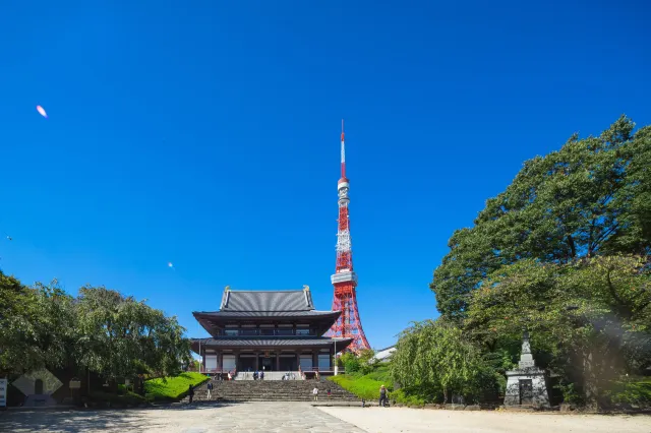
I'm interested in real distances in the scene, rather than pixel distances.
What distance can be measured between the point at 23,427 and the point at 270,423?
23.8 ft

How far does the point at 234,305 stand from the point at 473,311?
32057 mm

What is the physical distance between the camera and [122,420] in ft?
50.7

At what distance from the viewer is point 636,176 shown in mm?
19781

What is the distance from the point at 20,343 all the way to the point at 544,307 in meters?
19.8

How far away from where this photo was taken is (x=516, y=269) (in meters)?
20.0

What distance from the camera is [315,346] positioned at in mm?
40375

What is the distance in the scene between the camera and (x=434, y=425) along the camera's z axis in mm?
14359

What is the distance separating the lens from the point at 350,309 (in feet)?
200

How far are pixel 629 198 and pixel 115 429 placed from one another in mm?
22024

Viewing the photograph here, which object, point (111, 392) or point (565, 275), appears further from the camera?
point (111, 392)

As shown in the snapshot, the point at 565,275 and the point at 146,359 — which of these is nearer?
the point at 565,275

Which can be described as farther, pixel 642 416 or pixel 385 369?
pixel 385 369

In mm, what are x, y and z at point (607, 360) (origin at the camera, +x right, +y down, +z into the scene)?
(11069, 5644, 17578)

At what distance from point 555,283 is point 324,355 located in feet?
90.6

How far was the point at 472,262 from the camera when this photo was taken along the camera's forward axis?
25.9m

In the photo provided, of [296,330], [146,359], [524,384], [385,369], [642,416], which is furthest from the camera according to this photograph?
[296,330]

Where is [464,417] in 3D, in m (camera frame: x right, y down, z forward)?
(5.07, 7.33, 16.36)

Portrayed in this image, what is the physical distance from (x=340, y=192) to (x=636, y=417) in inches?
2087

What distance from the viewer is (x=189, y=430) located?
483 inches

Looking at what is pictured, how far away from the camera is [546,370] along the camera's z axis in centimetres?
1850

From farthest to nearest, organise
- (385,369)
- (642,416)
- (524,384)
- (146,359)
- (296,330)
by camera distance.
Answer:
(296,330), (385,369), (146,359), (524,384), (642,416)

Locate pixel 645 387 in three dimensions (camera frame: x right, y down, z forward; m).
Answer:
(12.68, 6.79, 17.77)
